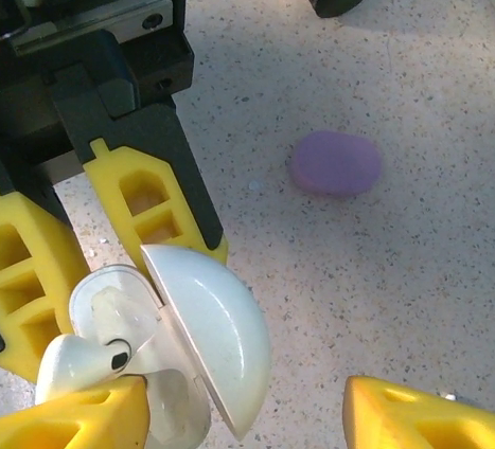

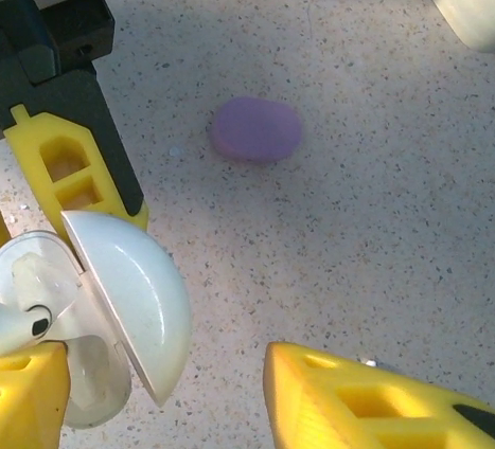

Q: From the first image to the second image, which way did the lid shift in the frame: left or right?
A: left
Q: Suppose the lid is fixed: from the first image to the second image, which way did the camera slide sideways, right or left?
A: right
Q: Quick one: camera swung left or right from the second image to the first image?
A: left
